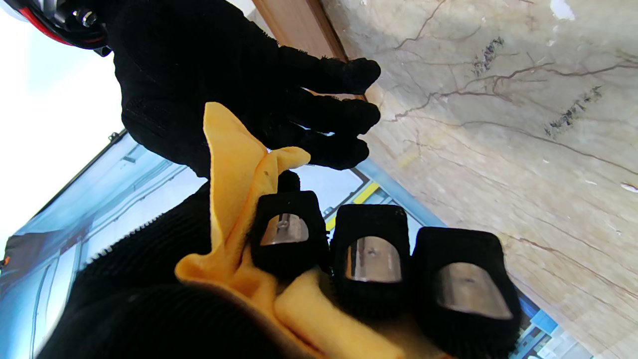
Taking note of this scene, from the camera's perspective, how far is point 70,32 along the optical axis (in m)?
0.147

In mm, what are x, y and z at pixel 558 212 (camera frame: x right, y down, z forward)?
(184, 18, 200)

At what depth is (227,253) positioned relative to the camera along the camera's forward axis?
68 millimetres

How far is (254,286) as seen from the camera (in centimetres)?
6.4

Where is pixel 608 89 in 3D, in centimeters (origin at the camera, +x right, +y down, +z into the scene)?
(13.1, -4.4, 11.8)

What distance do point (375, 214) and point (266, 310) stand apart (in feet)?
0.121

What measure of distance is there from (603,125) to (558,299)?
10.30 inches

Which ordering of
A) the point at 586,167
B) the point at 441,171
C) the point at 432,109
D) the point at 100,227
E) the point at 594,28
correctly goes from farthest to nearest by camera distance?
the point at 100,227
the point at 441,171
the point at 432,109
the point at 586,167
the point at 594,28

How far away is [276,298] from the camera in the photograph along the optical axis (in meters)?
0.064

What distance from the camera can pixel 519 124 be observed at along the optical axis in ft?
0.575

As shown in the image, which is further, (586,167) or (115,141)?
(115,141)

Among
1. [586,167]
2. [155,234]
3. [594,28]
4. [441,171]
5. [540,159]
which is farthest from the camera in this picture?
[441,171]

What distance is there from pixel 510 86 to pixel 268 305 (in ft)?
0.602

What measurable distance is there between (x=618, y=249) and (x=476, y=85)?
14.2cm

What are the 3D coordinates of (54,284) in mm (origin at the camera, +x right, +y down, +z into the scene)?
(-721, 267, 750)

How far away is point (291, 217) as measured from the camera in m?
0.074

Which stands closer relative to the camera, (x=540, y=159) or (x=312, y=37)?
(x=540, y=159)

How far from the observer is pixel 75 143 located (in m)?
1.014

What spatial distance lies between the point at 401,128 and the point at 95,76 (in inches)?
44.59

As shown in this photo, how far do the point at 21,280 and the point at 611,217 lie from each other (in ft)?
4.266

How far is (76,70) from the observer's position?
0.939 metres

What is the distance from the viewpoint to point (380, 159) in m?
0.519
